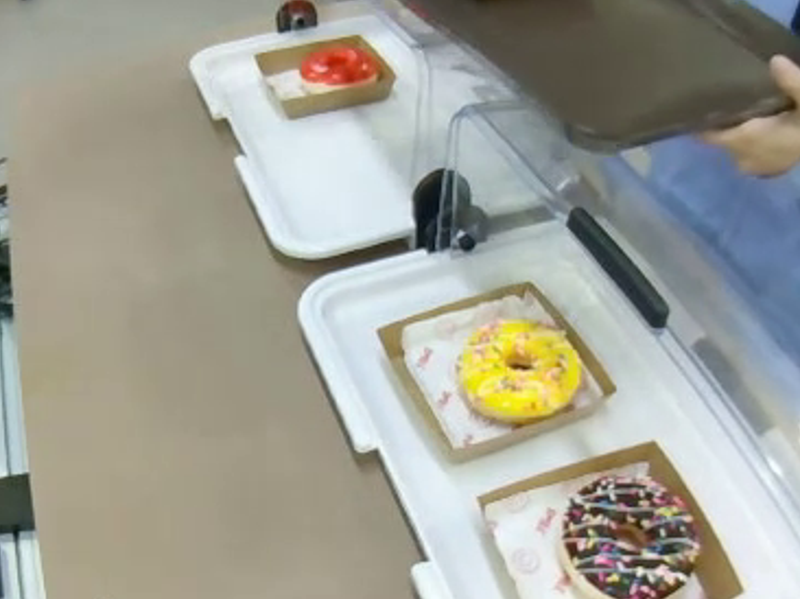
Suppose wrapping paper unrolled sideways across the frame reached the yellow donut seen at [516, 368] first and the red donut seen at [342, 64] second. Which edge, right or left, did it start at?
Options: right | left
Answer: right
To list the red donut seen at [342, 64] after the sprinkled donut seen at [630, 543] when naming things across the image from one edge to the other, which edge, right or left, do you begin at?
Options: left | right
Answer: right
Rebuilding this photo as paper cutout layers, should the red donut seen at [342, 64] be placed behind the yellow donut seen at [516, 368]?
Options: no | yes
Answer: yes
Which way, left or right, should the robot turn its wrist to bring the sprinkled donut seen at [630, 543] to the middle of the picture?
Options: right | left
Answer: right
